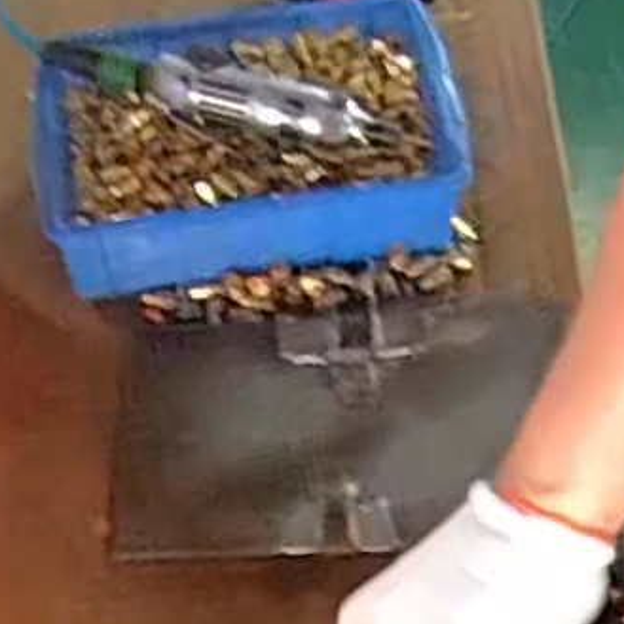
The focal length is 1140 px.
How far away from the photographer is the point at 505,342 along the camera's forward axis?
76.1cm

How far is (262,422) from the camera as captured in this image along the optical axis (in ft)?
2.412

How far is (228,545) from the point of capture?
0.686m

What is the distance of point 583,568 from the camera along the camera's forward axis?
45.4 centimetres

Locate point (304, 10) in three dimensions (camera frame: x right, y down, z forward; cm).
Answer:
(-0.6, -22.5, 86.9)

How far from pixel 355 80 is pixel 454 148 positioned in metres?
0.123

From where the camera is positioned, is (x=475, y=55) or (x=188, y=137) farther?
(x=475, y=55)

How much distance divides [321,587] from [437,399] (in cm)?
14.7

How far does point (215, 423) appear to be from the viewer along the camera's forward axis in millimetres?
739

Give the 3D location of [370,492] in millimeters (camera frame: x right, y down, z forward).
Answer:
(36, 111, 697)

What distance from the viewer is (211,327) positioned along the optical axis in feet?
2.587

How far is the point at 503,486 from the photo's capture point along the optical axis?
0.456 metres

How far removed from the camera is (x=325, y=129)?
2.640 feet

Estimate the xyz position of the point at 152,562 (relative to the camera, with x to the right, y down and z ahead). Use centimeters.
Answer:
(-9.7, 15.3, 68.2)

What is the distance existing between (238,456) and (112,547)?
0.322ft

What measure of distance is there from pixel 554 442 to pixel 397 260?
0.371 m

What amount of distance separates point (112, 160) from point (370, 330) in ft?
0.752

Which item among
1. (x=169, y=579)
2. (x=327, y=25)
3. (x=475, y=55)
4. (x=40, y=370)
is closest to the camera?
(x=169, y=579)

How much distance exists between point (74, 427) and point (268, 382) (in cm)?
13.2

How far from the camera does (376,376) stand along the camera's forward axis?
748 mm

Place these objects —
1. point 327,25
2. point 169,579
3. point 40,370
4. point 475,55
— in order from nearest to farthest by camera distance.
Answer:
point 169,579 → point 40,370 → point 327,25 → point 475,55

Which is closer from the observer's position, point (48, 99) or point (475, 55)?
point (48, 99)

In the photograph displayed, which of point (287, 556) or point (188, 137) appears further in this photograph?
point (188, 137)
